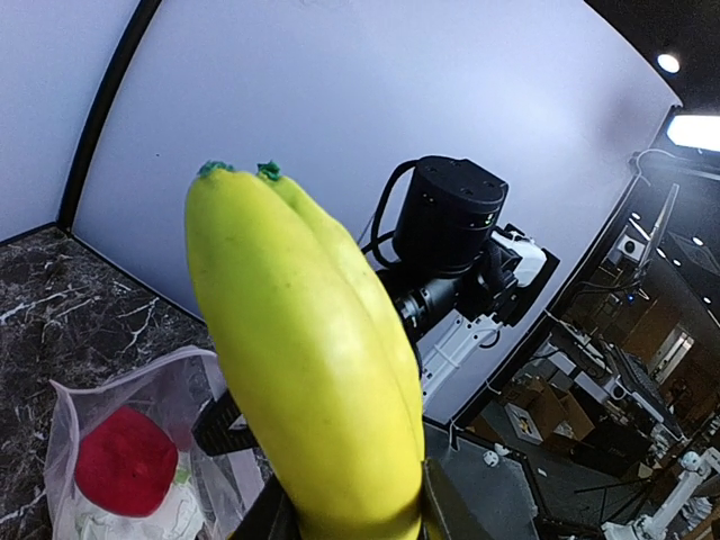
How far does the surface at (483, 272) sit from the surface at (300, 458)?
24.3 cm
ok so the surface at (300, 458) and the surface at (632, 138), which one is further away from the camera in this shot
the surface at (632, 138)
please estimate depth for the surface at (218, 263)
6.1 cm
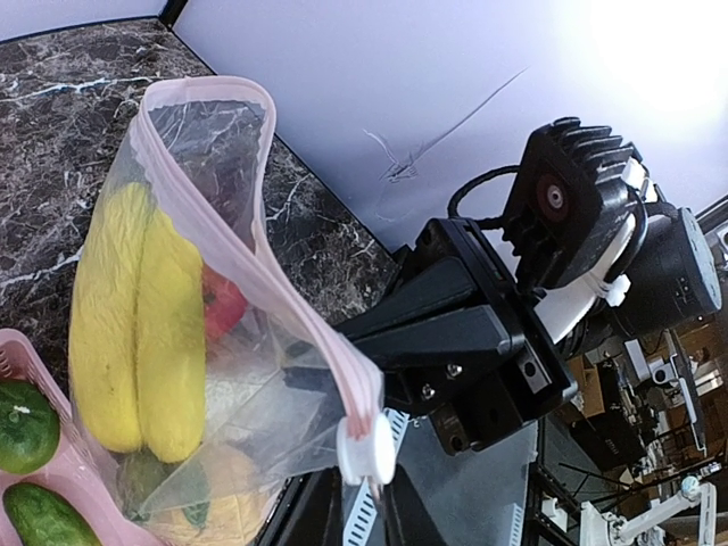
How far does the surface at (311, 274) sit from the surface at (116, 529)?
41.5 cm
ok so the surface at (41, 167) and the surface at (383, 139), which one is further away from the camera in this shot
the surface at (383, 139)
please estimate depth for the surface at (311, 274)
56.5 cm
